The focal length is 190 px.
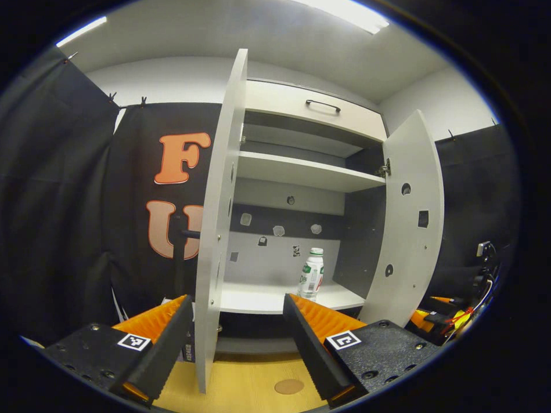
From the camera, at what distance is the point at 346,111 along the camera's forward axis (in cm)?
53.3

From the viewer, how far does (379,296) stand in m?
0.438

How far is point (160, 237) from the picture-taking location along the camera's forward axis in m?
0.811

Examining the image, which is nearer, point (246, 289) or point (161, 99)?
point (246, 289)

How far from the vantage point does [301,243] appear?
753mm

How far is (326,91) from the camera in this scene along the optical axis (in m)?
0.535

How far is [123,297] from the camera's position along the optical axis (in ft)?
2.247

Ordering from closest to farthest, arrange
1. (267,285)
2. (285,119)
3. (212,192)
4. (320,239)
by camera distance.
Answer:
(212,192) → (285,119) → (267,285) → (320,239)

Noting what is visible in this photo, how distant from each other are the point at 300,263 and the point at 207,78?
1.448m

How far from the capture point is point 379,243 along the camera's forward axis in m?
0.530

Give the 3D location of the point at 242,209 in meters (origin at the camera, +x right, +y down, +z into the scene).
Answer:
(-0.126, 0.014, 0.712)

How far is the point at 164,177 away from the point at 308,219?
2.460 ft

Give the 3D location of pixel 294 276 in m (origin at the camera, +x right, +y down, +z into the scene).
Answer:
(0.090, 0.339, 0.741)

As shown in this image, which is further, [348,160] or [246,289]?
[348,160]

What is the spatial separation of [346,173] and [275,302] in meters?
0.479

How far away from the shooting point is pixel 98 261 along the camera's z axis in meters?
0.586

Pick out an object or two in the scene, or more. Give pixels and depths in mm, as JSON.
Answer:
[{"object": "white bottle", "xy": [312, 274], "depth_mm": 480}, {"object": "black handle", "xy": [323, 104], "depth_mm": 506}]

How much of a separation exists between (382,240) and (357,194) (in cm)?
26.8
